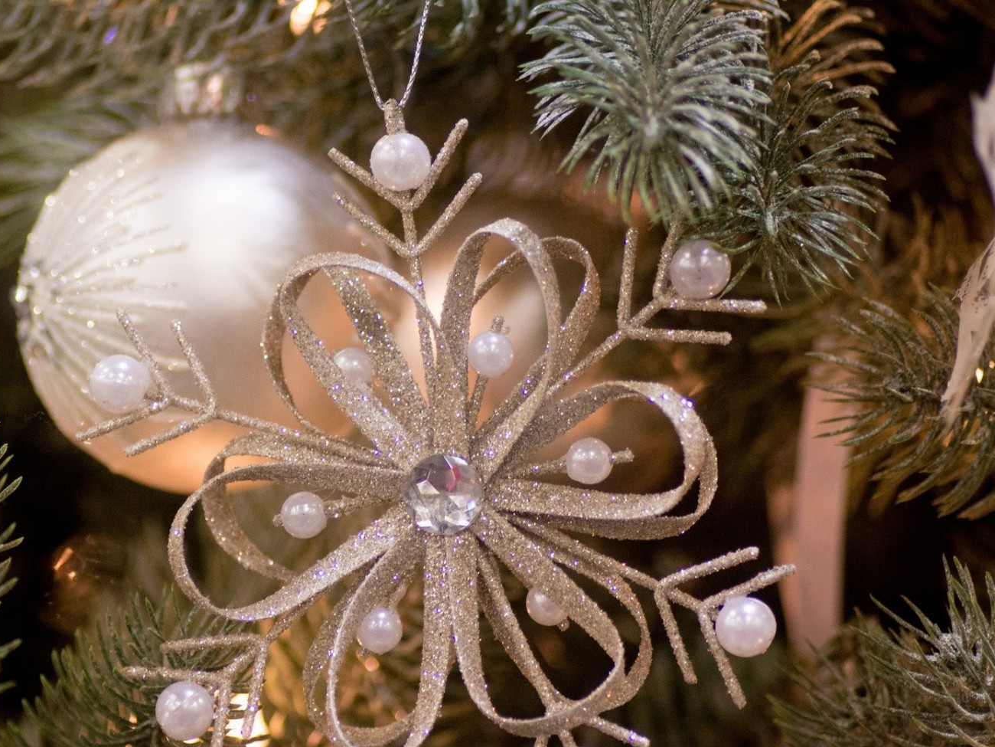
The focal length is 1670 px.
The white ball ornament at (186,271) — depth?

about 349mm

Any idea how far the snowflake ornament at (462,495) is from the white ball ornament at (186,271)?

about 76mm

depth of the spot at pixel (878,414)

about 323mm

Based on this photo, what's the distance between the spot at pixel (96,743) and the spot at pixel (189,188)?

about 119mm

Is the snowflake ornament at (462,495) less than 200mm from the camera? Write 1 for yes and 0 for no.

0

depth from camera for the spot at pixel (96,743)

about 336mm

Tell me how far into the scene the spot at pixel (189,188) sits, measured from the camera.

about 357mm

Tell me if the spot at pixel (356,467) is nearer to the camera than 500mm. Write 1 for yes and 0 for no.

1

